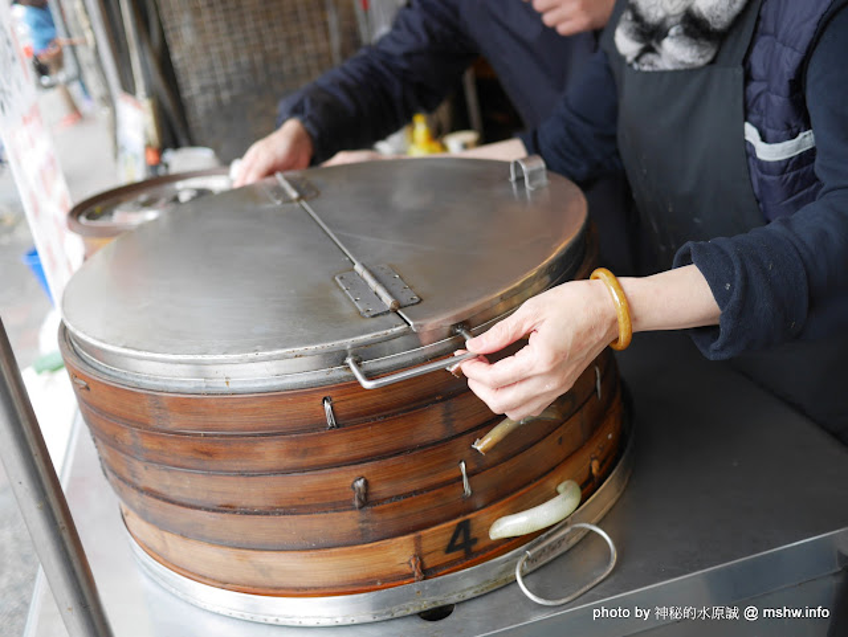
- the bamboo steamer at (302, 366) camera distance: 1030 millimeters
- the wooden stacked tier at (335, 477) ↔ the stainless steel steamer lid at (293, 261) distance: 255 millimeters
- the stainless steel steamer lid at (293, 261) distance from viewpoint: 1215 millimeters
- distant one of the metal band around steamer at (390, 596), the spot at pixel (694, 152): the spot at pixel (694, 152)
- the wooden stacked tier at (335, 477) distance to camera: 1060 millimeters
- the spot at pixel (667, 477) depth value: 1276 millimeters
- the spot at pixel (812, 392) or the spot at pixel (486, 539) farther away: the spot at pixel (812, 392)
